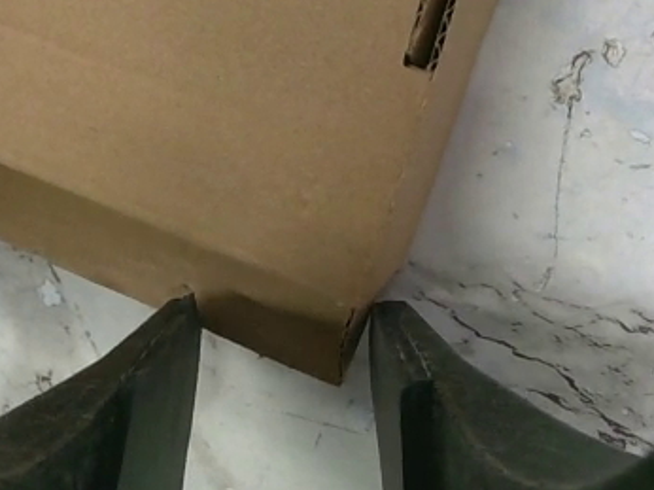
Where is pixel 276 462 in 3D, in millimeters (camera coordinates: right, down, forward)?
(-12, 52, 179)

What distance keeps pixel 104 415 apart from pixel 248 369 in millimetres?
86

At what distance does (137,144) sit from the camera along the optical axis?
12.4 centimetres

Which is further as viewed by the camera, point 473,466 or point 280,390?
point 280,390

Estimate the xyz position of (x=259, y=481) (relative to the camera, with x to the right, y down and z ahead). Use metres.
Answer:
(-0.016, 0.057, 0.182)

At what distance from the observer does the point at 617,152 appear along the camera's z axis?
13.1 centimetres

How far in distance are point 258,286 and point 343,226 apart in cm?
2.3

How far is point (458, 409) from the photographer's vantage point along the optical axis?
0.294ft

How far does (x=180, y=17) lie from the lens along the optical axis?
0.114 metres

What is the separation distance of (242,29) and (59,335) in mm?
111

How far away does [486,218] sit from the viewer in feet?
0.469

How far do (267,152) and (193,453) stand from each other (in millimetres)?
99

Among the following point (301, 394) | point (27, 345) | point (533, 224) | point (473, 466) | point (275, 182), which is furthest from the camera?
point (27, 345)

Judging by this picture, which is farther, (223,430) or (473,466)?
(223,430)

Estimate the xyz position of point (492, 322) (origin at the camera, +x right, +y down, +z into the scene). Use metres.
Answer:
(0.033, 0.015, 0.149)

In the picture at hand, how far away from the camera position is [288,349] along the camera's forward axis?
14.2 centimetres

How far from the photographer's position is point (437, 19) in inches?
4.07

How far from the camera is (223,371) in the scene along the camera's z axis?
0.175 metres

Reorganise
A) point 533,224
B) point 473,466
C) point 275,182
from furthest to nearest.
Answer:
point 533,224, point 275,182, point 473,466

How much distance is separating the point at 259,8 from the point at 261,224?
3.4 cm

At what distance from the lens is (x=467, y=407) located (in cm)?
9.1

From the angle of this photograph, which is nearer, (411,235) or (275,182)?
(275,182)

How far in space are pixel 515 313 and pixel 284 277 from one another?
0.050 m
